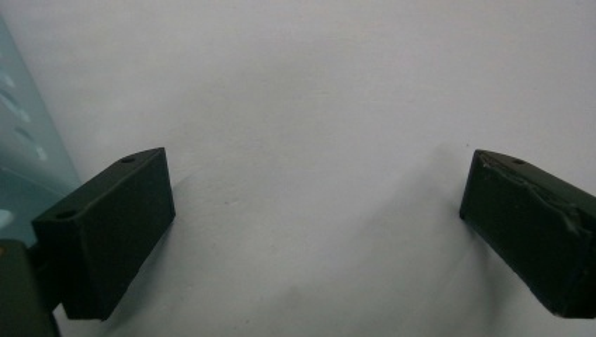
Range to the basket @ 27,153 (centimeters)? No need to be exact. Return JSON.
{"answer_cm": 8}

Range to the surface at 187,308 (centimeters)? No need to be exact. Return JSON.
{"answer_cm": 9}

Range to the surface at 444,233 (centimeters)? No need to be exact. Return JSON.
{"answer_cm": 9}

Range to the surface at 59,136 (centimeters)? No need to be exact. Return JSON.
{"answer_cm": 11}

